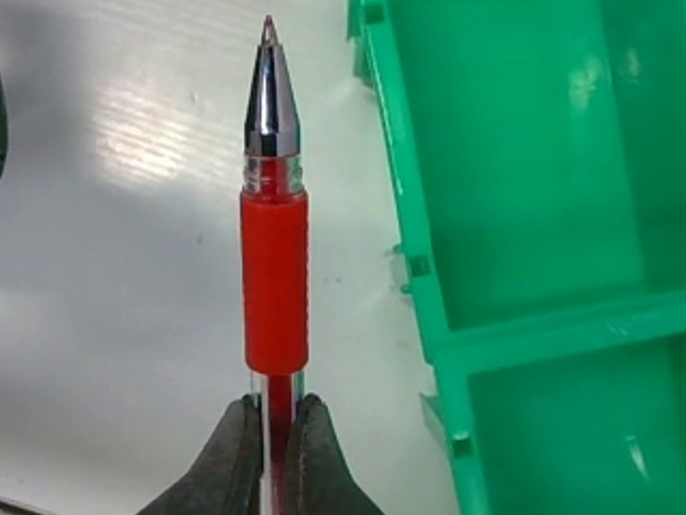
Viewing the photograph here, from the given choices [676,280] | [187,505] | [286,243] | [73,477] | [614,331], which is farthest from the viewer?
[73,477]

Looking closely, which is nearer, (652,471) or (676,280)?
(676,280)

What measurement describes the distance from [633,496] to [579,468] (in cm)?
2.7

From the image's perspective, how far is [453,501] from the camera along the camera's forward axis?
371 millimetres

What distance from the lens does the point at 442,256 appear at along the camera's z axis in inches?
14.65

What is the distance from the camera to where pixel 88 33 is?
371 millimetres

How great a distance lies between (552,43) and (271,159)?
0.282 metres

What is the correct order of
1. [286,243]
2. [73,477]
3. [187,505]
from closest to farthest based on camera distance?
[187,505], [286,243], [73,477]

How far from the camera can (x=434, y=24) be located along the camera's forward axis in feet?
1.226

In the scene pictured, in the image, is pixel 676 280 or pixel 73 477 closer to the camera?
pixel 676 280

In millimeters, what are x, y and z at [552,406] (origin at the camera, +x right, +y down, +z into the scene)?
(92, 66, 371)

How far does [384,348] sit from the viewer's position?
0.372 m

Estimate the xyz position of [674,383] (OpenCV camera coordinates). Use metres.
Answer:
(0.145, 0.055, 0.369)

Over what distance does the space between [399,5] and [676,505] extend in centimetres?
25.1

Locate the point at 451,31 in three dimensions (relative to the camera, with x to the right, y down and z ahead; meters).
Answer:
(0.047, -0.098, 0.374)

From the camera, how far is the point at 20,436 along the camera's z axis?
367 millimetres

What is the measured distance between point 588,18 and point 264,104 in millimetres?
291

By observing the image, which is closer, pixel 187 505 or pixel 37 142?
pixel 187 505

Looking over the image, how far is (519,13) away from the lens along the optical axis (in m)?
0.375

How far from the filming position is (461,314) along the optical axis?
1.220 ft

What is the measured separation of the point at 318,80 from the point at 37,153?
0.419 feet

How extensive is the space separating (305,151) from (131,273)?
0.093 meters

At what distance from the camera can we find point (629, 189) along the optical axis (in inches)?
14.78
